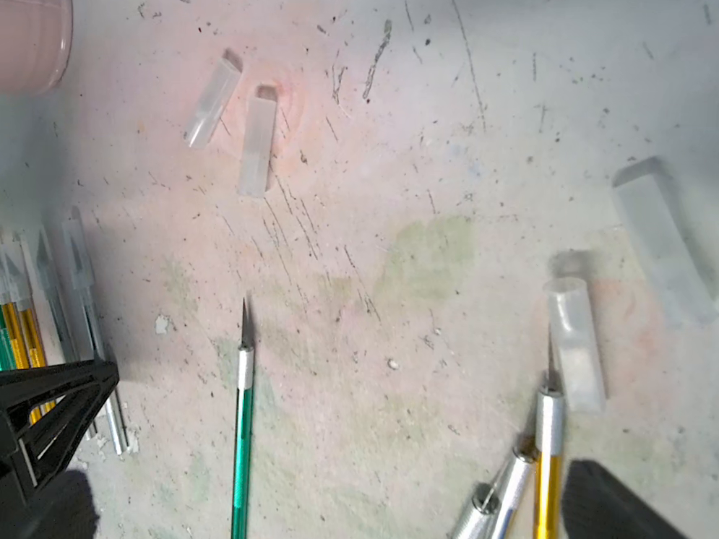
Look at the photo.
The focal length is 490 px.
How far does the hand need to go straight ahead to be even with the green-handled knife near column 246, row 344?
Close to 126 mm.
Is the green-handled knife near column 246, row 344 sitting left or right of the fingertips?
Left for the green-handled knife near column 246, row 344.
